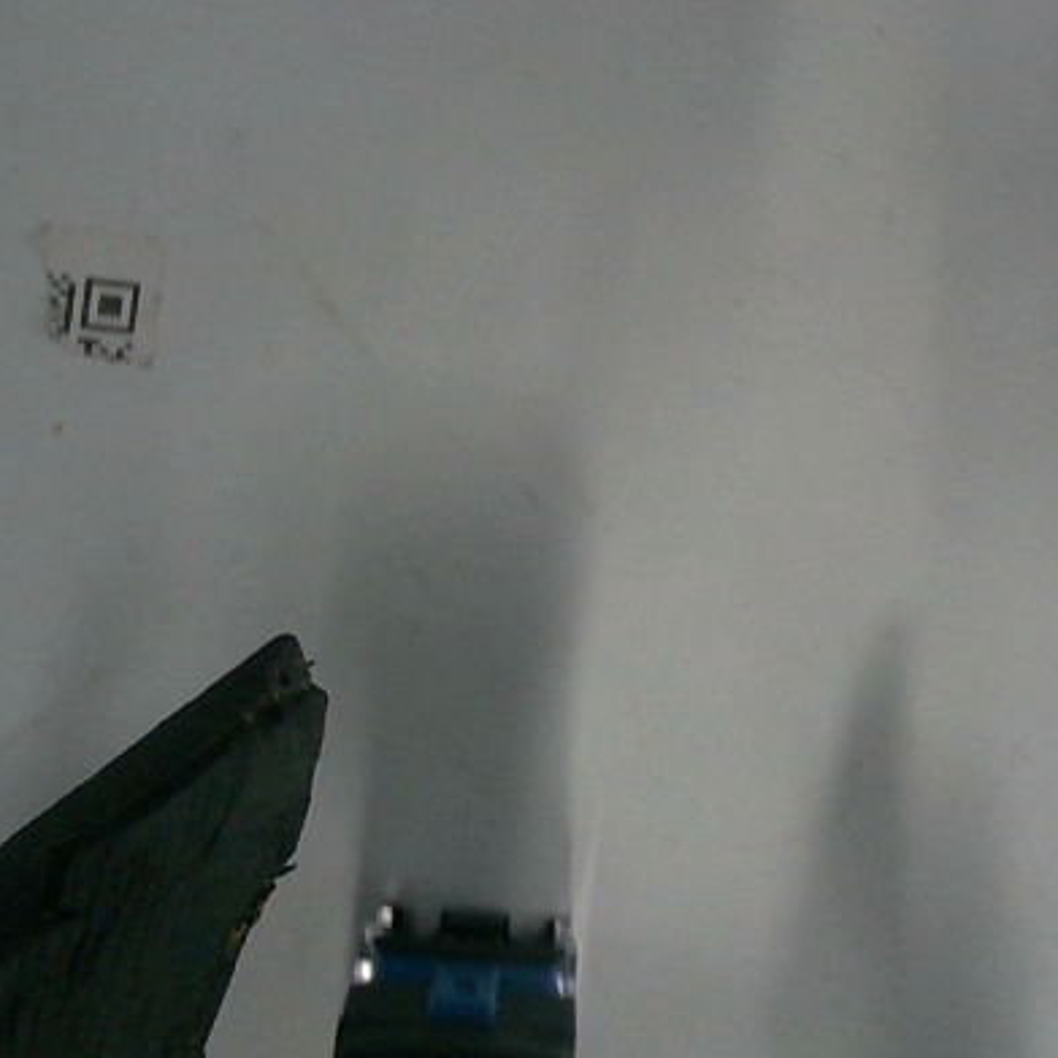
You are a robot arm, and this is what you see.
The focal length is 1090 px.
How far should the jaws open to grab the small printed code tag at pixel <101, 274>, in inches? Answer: 0.6in
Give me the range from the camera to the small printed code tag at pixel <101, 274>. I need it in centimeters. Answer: 16.1cm
